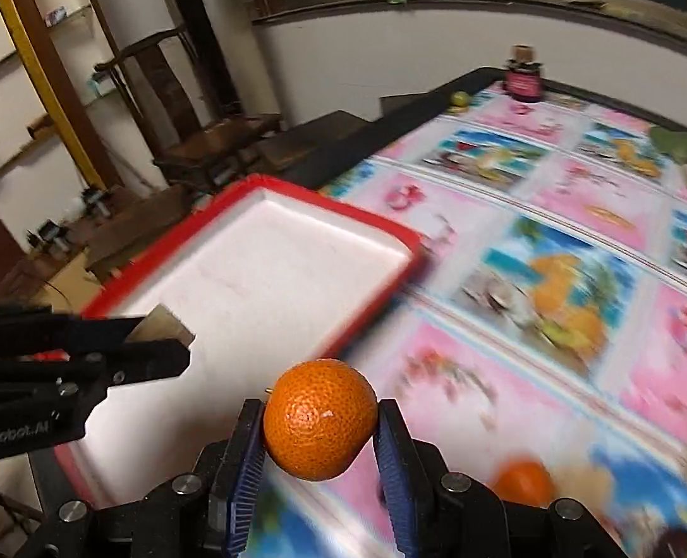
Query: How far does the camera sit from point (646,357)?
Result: Looks like 20.6 cm.
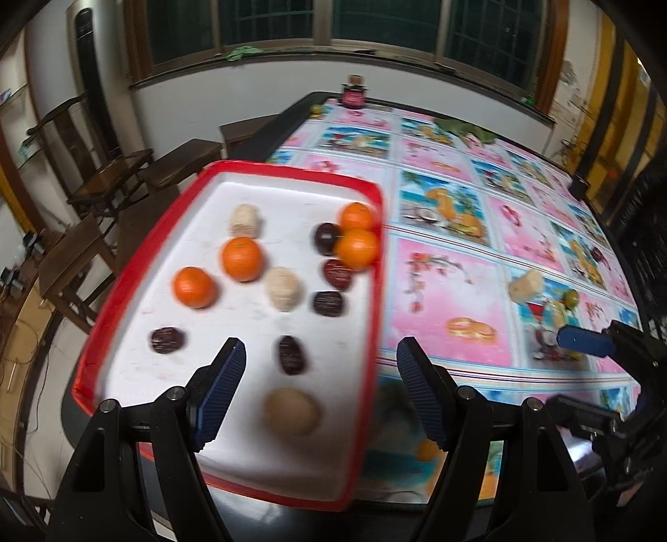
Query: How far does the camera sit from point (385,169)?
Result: Looks like 35.3 cm.
